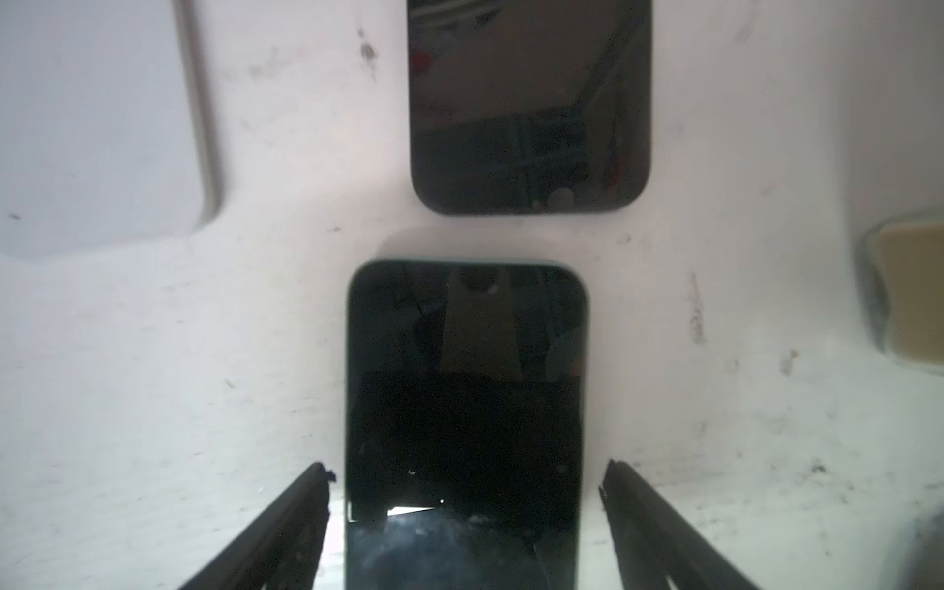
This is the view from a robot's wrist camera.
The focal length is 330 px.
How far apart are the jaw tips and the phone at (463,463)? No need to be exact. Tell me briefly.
Close to 6 millimetres.
